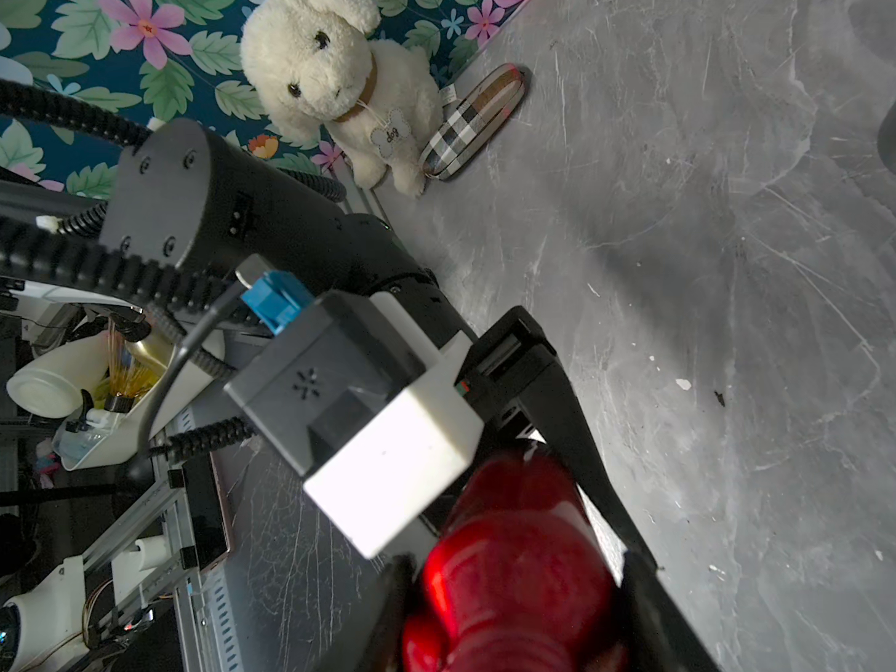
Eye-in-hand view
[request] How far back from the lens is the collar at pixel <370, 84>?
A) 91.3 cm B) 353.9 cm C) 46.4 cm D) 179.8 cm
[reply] C) 46.4 cm
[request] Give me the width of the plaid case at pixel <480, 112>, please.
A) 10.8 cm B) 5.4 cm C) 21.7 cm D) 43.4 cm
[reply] B) 5.4 cm
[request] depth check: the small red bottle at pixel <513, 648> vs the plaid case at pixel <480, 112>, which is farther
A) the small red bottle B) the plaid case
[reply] B) the plaid case
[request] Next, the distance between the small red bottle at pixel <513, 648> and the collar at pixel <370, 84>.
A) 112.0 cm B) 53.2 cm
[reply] B) 53.2 cm
